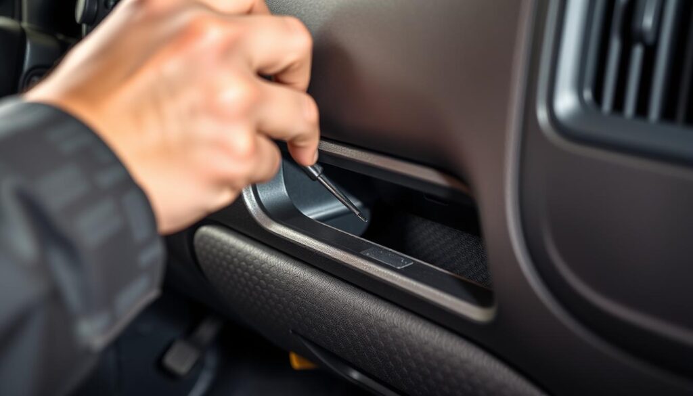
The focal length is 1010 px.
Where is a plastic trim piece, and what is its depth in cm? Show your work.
Location: (365, 265)
Edge pixels: (244, 202), (490, 319)
Apparent span = sqrt((490 - 244)^2 + (319 - 202)^2) = 272 px
Real span ≈ 15.2 cm
Depth = focal length * real span / apparent span = 1010 * 15.2 / 272 = 56.4 cm
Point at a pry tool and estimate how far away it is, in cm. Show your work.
Location: (332, 188)
Edge pixels: (300, 166), (367, 221)
Apparent span = sqrt((367 - 300)^2 + (221 - 166)^2) = 87 px
Real span ≈ 5.1 cm
Depth = focal length * real span / apparent span = 1010 * 5.1 / 87 = 59.2 cm
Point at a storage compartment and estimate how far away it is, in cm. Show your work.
Location: (392, 232)
Edge pixels: (259, 185), (488, 270)
Apparent span = sqrt((488 - 259)^2 + (270 - 185)^2) = 244 px
Real span ≈ 15.2 cm
Depth = focal length * real span / apparent span = 1010 * 15.2 / 244 = 62.9 cm
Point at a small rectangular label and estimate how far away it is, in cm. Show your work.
Location: (387, 257)
Edge pixels: (361, 252), (412, 263)
Apparent span = sqrt((412 - 361)^2 + (263 - 252)^2) = 52 px
Real span ≈ 3.0 cm
Depth = focal length * real span / apparent span = 1010 * 3.0 / 52 = 58.3 cm
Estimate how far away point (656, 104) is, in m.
0.44
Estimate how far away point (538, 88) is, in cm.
46.2
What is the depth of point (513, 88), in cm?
47.0
